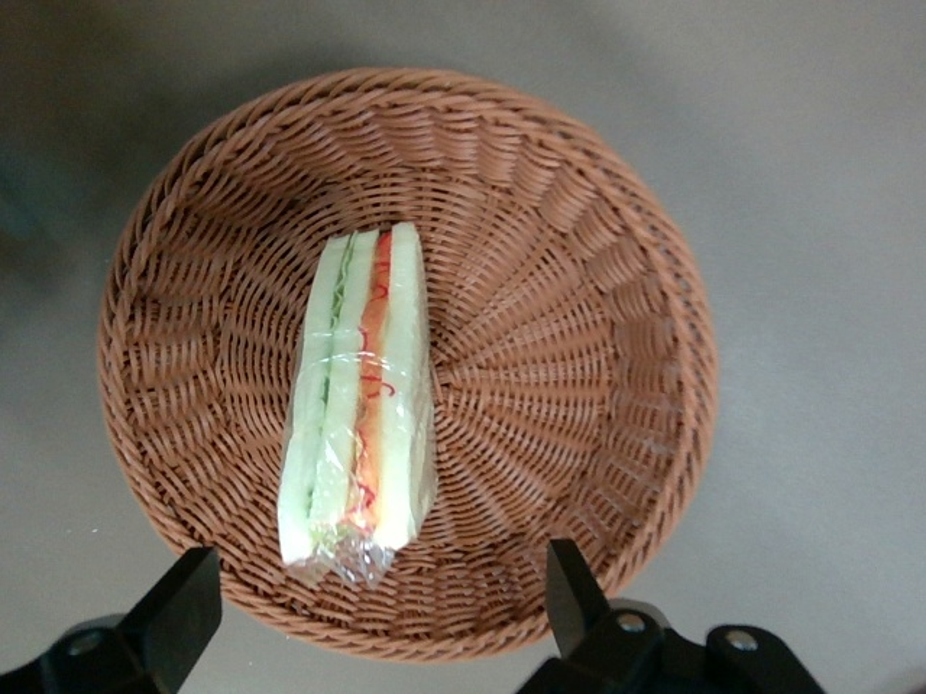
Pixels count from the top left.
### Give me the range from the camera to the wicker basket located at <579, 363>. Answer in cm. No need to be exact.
30

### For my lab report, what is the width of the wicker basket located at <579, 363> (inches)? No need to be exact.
11

